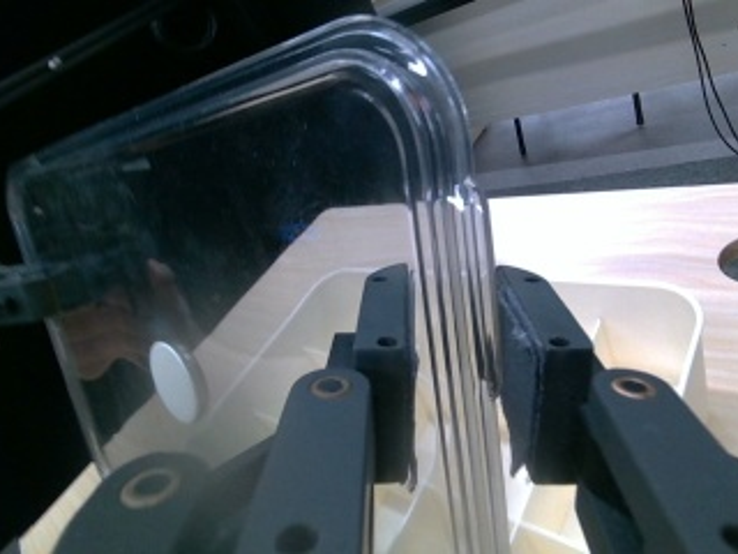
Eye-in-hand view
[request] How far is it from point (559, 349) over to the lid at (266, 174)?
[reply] Approximately 13.9 cm.
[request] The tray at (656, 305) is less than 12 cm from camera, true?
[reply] No
